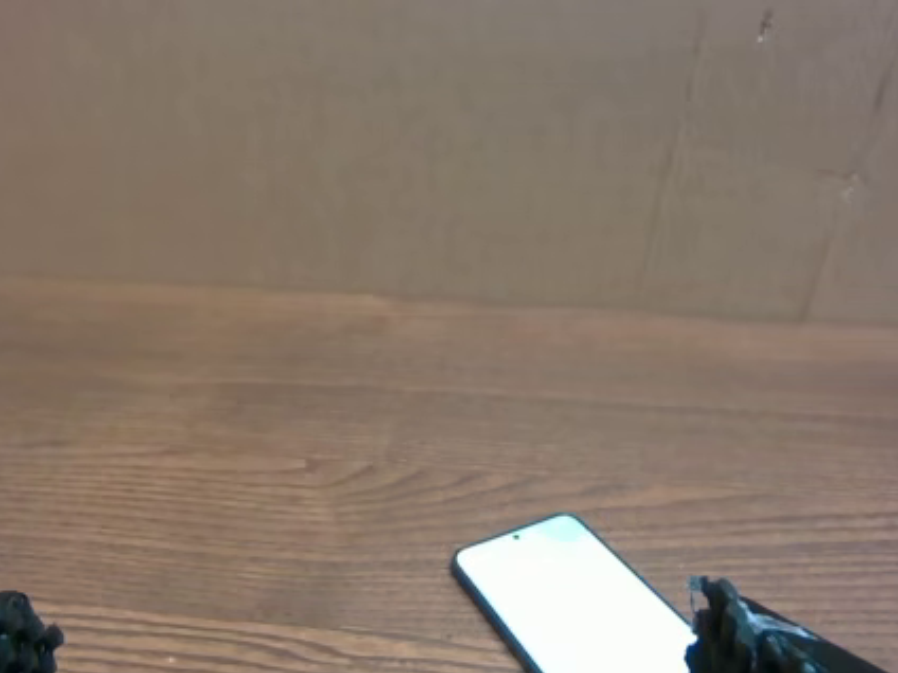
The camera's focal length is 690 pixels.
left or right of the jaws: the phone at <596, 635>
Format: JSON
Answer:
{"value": "right"}
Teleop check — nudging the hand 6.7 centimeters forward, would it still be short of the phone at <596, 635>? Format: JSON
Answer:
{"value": true}
